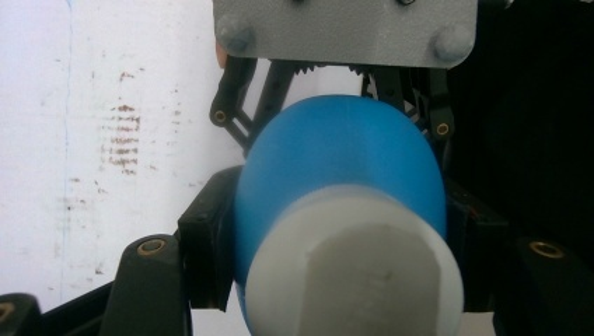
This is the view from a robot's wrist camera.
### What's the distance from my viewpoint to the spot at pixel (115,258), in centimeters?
33.1 cm.

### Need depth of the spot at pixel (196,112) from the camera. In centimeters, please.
31.7 cm.

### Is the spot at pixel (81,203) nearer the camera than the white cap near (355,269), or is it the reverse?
The white cap near (355,269).

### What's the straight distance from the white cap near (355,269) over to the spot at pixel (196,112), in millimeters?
300 mm.

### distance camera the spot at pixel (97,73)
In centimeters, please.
31.4 cm.

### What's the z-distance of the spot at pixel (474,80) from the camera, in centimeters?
37.9 cm.

